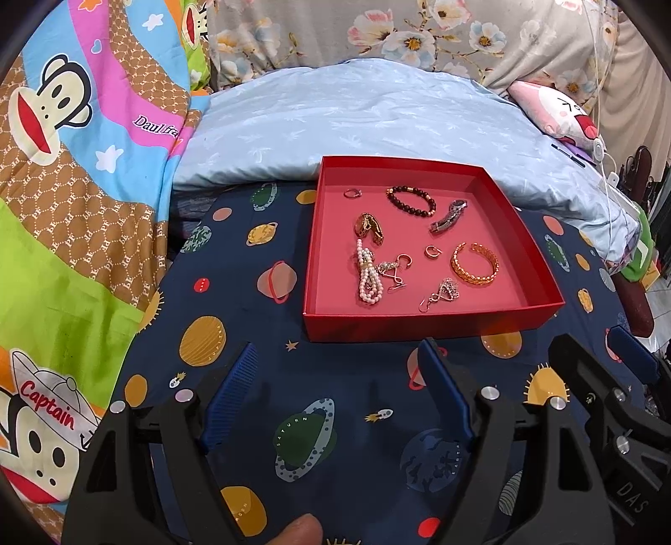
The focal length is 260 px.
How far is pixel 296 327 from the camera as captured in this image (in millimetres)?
226

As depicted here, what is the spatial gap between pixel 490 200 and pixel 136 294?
19.92 inches

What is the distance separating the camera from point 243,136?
1.323 ft

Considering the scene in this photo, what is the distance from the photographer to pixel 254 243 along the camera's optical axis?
295 mm

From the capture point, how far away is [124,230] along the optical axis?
0.923 feet

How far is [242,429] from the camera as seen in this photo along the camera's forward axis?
0.168 m

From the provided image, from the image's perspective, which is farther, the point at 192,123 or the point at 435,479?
the point at 192,123

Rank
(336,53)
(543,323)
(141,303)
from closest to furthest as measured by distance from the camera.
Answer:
(543,323), (141,303), (336,53)

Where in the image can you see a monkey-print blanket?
(76, 168)

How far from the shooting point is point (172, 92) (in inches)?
16.23

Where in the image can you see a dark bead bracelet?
[411,201]

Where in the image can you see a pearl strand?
(369, 281)

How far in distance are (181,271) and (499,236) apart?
1.333 feet

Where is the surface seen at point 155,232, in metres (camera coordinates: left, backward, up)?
(0.265, -0.310, 0.059)

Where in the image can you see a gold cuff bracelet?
(475, 264)

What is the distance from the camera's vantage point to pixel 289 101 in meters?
0.546

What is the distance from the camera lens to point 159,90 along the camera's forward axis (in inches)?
14.99

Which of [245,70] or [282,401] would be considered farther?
[245,70]

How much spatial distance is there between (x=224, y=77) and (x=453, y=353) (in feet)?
3.964

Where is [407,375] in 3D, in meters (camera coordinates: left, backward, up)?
(-0.059, -0.194, -0.085)

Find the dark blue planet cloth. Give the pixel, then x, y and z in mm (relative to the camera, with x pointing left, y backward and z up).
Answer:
[260, 302], at (73, -243, -29)

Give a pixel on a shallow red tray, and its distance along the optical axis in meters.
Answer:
[424,327], 0.191 meters

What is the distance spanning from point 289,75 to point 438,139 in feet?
2.260
